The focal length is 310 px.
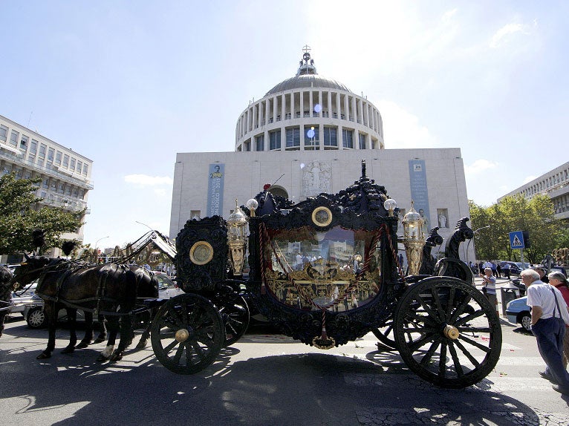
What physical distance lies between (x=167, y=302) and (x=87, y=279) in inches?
89.6

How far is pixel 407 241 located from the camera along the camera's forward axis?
4.89m

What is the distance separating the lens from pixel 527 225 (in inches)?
1398

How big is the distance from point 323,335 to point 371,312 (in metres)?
0.78

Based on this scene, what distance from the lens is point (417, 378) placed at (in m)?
4.49

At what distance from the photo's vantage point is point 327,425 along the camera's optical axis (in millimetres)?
3127

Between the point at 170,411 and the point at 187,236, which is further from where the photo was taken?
the point at 187,236

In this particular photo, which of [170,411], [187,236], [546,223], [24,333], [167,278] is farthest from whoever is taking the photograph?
[546,223]

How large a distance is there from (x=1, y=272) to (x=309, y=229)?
7.10m

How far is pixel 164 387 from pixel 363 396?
2597 millimetres

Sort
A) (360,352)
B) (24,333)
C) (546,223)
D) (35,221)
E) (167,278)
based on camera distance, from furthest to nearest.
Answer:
(546,223), (35,221), (167,278), (24,333), (360,352)

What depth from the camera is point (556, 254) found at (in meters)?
12.4

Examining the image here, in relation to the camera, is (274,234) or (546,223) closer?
(274,234)

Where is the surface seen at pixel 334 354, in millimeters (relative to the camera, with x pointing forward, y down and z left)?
(5777, 2649, -939)

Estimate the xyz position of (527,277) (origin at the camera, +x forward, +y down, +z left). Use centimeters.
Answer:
(450, 94, -355)

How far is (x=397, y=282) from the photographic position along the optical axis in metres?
4.60

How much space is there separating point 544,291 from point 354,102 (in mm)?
49479

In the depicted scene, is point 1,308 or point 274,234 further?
point 1,308

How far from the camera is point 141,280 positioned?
6605mm

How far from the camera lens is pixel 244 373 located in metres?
4.64

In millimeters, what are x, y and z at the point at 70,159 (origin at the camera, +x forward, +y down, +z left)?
(45031, -7749, 31267)

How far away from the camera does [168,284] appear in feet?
32.8

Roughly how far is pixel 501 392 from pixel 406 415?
5.44 ft
